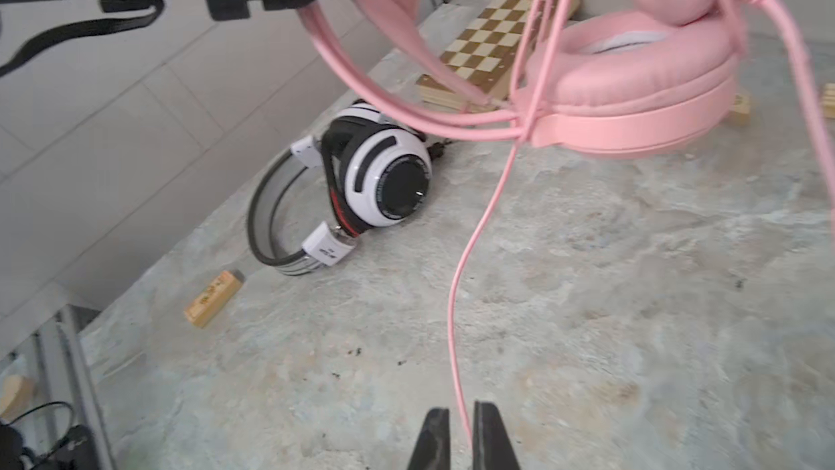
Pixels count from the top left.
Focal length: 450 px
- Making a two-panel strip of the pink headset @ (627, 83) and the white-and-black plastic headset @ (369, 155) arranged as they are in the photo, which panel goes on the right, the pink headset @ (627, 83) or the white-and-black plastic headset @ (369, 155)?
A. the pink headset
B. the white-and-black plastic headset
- A.
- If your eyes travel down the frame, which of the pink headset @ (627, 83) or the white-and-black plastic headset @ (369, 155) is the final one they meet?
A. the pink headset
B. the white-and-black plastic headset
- B.
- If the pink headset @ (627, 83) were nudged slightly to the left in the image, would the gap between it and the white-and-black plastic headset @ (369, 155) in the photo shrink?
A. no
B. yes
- B.
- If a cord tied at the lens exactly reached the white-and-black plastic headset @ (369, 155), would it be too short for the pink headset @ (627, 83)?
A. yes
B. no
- B.
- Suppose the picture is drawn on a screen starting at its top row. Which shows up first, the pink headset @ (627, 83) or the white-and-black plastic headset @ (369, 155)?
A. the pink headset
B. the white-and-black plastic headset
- A.
